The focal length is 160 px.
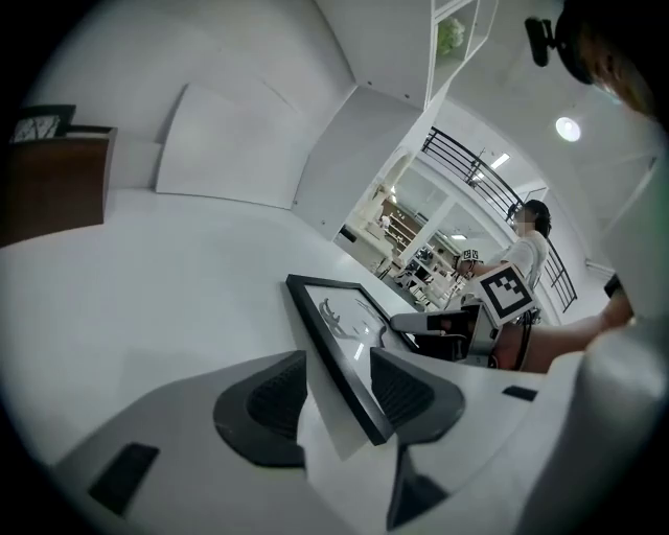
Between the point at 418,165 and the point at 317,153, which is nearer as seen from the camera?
the point at 317,153

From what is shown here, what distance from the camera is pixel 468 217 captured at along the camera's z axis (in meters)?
3.086

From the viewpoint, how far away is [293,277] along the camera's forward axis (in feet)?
0.697

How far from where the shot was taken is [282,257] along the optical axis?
0.856ft

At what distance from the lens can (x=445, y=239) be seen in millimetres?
3840

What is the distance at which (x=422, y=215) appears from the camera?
389.9 cm

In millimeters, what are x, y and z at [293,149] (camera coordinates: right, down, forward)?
(-131, -352, 387)

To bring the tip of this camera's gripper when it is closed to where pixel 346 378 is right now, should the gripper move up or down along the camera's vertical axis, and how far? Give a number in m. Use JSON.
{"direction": "down", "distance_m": 0.044}

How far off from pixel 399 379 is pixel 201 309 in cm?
16.1

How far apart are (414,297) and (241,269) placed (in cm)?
380.6

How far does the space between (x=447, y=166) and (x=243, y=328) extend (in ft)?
15.704

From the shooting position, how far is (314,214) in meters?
0.502

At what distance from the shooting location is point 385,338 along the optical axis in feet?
0.715

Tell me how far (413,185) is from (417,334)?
4406 millimetres

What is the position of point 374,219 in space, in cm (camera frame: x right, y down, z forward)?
(34.7, -47.8, 144.1)

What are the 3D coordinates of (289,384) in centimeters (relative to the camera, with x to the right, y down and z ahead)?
(-2.9, 6.7, 7.9)

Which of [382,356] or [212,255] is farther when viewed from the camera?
[212,255]

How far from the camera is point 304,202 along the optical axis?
0.504 meters

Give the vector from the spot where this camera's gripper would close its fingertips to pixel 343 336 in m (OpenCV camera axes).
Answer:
(-0.002, 0.026, 0.068)

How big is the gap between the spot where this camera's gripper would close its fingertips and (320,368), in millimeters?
56

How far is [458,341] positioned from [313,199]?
520 mm

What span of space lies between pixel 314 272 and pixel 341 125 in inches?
19.07

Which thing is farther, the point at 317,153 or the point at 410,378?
the point at 317,153

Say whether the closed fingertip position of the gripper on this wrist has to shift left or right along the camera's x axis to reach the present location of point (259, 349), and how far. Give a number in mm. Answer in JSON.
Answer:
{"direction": "left", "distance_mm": 77}

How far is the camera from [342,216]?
473 mm

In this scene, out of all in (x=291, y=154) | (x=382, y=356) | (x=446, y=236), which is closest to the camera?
(x=382, y=356)

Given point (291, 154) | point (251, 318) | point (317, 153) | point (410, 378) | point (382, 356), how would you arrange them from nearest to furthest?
1. point (410, 378)
2. point (382, 356)
3. point (251, 318)
4. point (291, 154)
5. point (317, 153)
